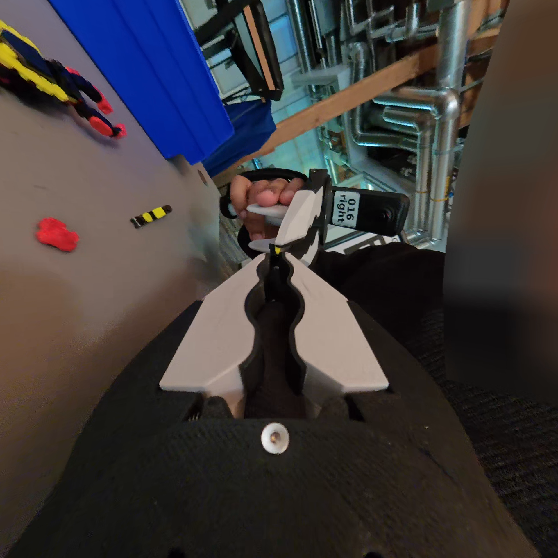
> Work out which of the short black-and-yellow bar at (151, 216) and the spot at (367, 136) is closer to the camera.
The short black-and-yellow bar at (151, 216).
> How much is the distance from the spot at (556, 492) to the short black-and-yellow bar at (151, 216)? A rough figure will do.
Approx. 347 millimetres.
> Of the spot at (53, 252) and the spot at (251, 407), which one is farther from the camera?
The spot at (251, 407).
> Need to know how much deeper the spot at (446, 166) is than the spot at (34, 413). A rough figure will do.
Approx. 2294 millimetres.
